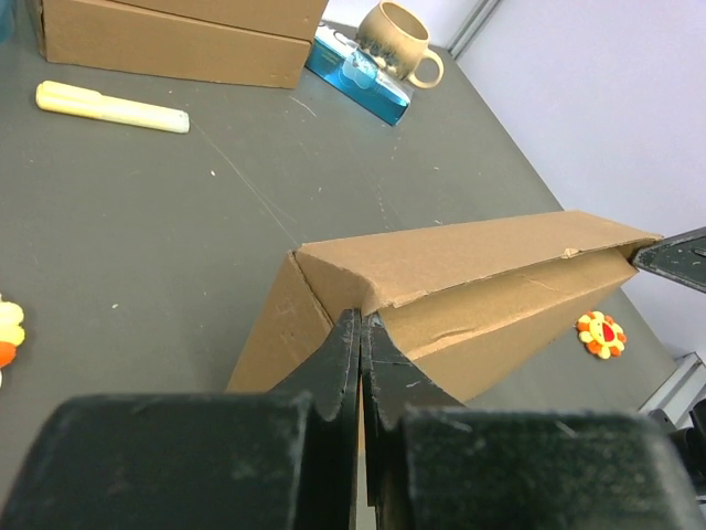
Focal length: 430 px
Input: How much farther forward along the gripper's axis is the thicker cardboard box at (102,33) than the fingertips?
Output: 0.320 metres
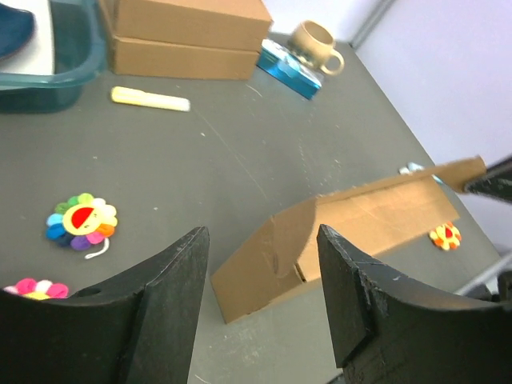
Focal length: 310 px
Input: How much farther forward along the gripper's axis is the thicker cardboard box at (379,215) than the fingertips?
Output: 0.104 metres
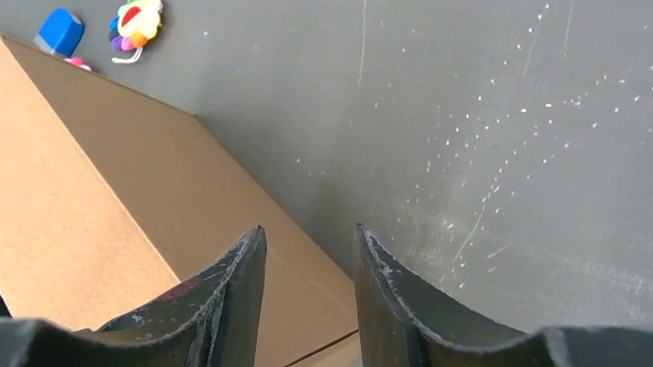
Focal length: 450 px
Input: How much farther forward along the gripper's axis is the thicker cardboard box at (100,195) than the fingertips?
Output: 0.043 metres
